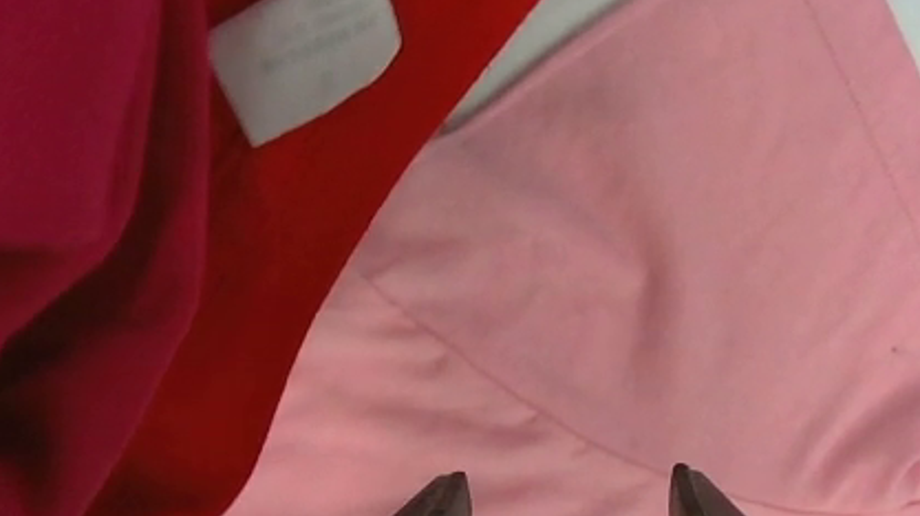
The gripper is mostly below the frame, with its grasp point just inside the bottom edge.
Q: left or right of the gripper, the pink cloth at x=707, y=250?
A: Looks like right.
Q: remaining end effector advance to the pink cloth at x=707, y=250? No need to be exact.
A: The pink cloth at x=707, y=250: 107 mm.
